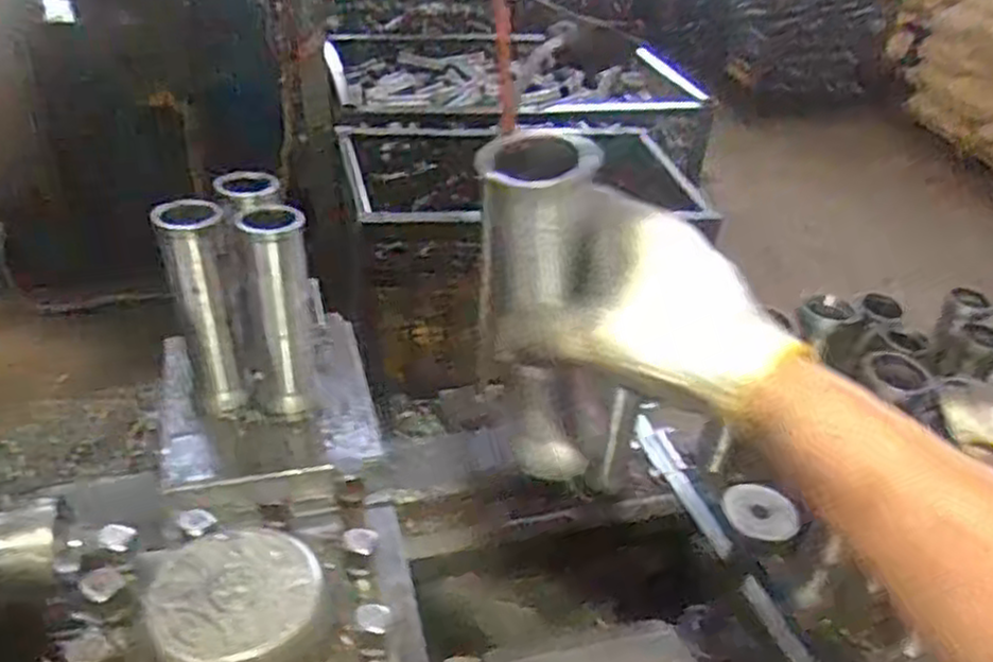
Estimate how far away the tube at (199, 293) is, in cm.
68.5
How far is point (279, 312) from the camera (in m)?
0.670
